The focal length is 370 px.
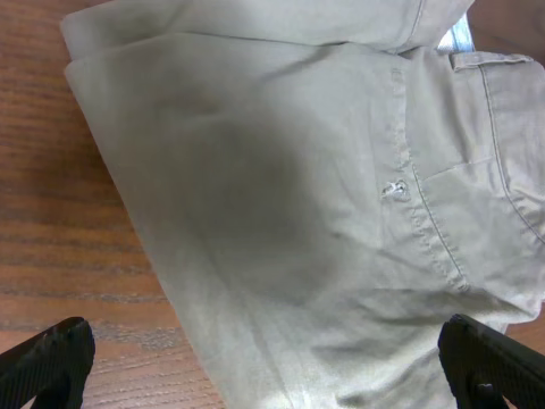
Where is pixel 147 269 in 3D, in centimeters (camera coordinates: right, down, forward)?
(-6.4, 3.3, 18.7)

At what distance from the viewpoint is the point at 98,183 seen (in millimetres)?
185

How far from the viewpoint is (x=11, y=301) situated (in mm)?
162

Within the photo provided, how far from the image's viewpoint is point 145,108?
0.206m

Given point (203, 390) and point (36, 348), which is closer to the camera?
point (36, 348)

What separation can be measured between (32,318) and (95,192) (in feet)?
0.210

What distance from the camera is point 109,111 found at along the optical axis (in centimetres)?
18.5

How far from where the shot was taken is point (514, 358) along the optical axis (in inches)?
2.79

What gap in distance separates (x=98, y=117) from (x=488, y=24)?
0.353m

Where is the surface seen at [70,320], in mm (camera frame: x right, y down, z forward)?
(-49, 28, 88)

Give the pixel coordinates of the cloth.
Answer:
(266, 348)

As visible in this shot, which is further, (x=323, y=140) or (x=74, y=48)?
(x=323, y=140)

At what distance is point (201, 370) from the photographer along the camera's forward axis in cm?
18.9

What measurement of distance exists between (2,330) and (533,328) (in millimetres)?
360

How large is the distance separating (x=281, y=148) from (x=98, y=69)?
0.364 ft

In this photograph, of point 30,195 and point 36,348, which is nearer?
point 36,348

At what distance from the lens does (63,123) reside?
18.3 centimetres

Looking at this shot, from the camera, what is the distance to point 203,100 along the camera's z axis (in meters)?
0.220
